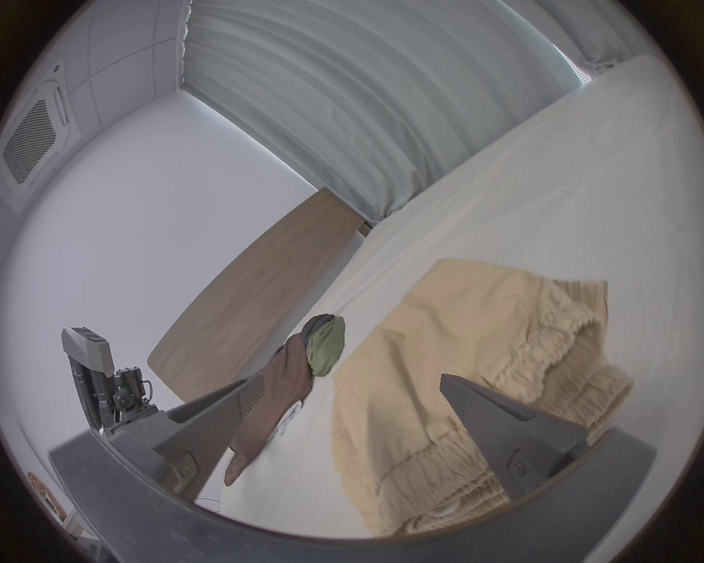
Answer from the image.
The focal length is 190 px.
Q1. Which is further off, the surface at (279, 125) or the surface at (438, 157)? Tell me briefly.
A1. That would be the surface at (279, 125).

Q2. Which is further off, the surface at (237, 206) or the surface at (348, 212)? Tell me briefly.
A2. That would be the surface at (348, 212).

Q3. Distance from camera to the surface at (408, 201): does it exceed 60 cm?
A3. Yes.

